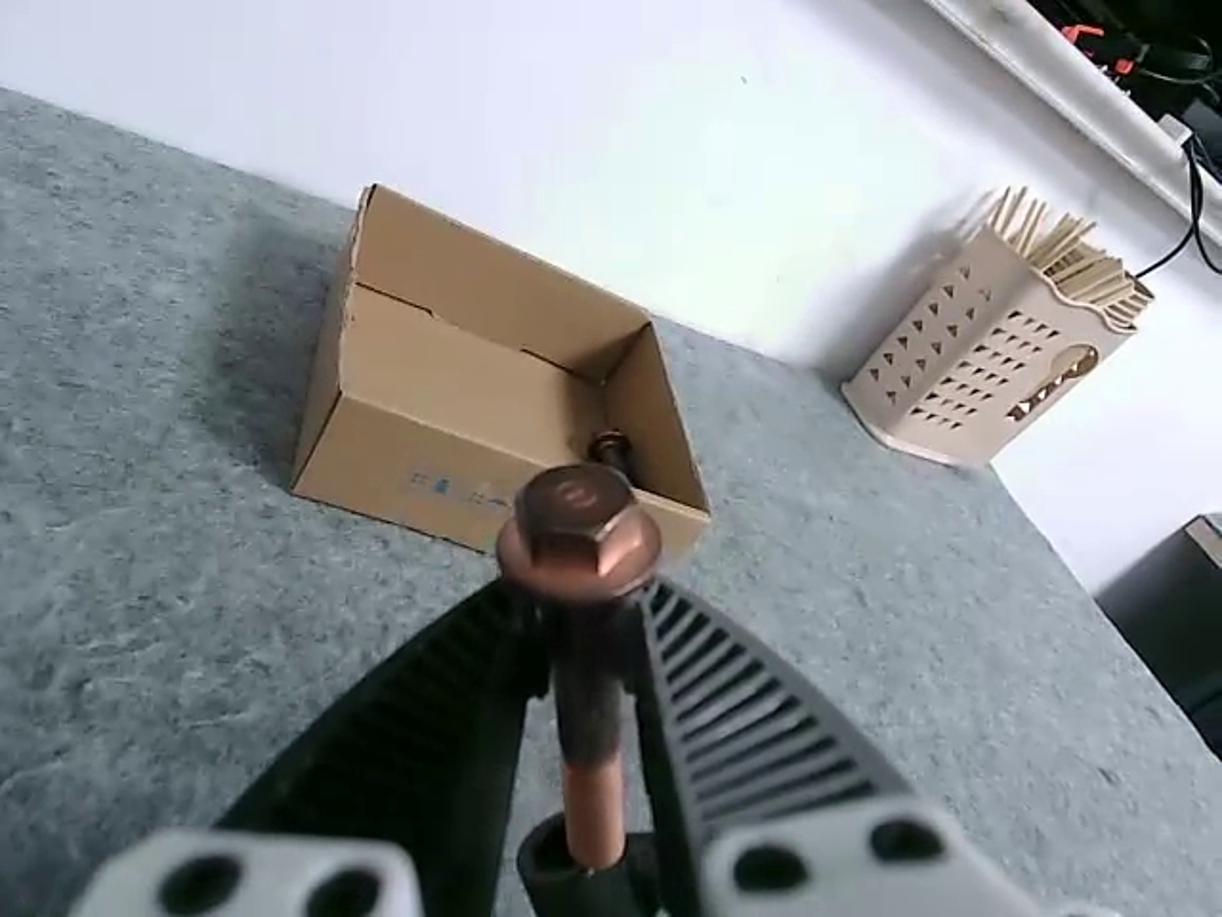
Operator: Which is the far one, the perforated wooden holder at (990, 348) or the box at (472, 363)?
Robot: The perforated wooden holder.
